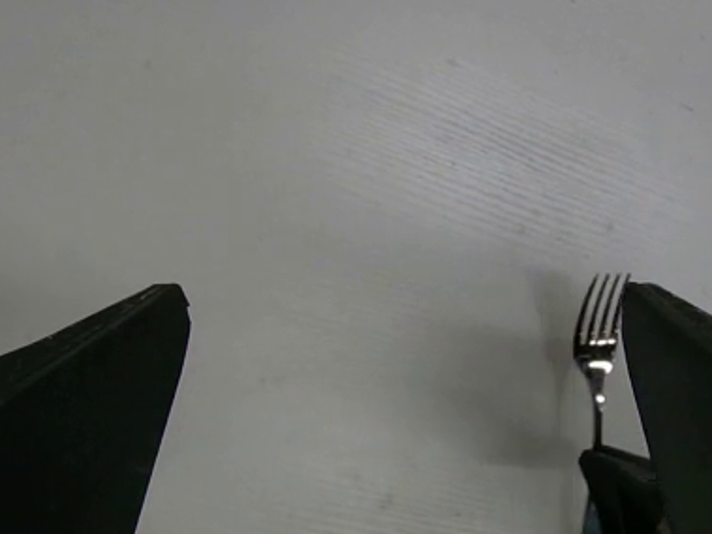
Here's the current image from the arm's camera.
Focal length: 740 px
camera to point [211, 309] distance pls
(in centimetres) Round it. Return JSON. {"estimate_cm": 37}
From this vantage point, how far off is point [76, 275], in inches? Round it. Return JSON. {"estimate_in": 14}
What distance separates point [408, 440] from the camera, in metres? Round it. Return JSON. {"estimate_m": 0.40}
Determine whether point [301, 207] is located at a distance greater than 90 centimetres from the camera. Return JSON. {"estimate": false}
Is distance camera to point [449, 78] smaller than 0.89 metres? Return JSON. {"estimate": true}
